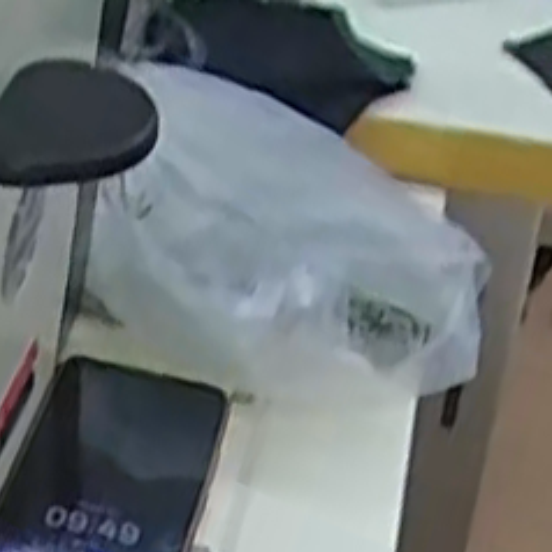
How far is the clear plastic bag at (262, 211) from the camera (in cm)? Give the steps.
Opposite edges: (88, 257), (487, 260)
Actual size ≈ 17.5 cm
Size in pixels = sqrt((487 - 88)^2 + (260 - 257)^2) = 399 px
Focal length ≈ 1340 px
Depth = focal length * actual size / size in pixels = 1340 * 17.5 / 399 = 58.8 cm
